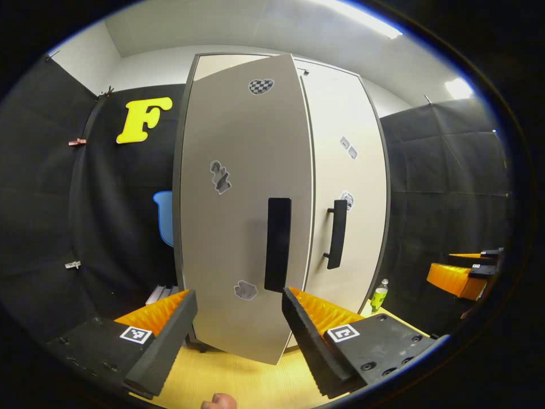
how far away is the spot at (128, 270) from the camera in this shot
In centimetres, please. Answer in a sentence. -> The distance from the camera to the spot at (128, 270) is 66.0 cm.
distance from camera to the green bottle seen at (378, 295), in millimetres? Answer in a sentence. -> The camera is separated from the green bottle seen at (378, 295) by 595 mm.
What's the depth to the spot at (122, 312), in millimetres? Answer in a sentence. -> The spot at (122, 312) appears at a camera distance of 590 mm.
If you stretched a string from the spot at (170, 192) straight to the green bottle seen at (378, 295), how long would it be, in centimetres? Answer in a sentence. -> As the crow flies, the spot at (170, 192) to the green bottle seen at (378, 295) is 110.4 cm.
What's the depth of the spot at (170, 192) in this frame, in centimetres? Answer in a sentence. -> Measured from the camera, the spot at (170, 192) is 76.2 cm away.
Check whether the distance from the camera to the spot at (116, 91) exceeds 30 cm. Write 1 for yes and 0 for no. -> 1
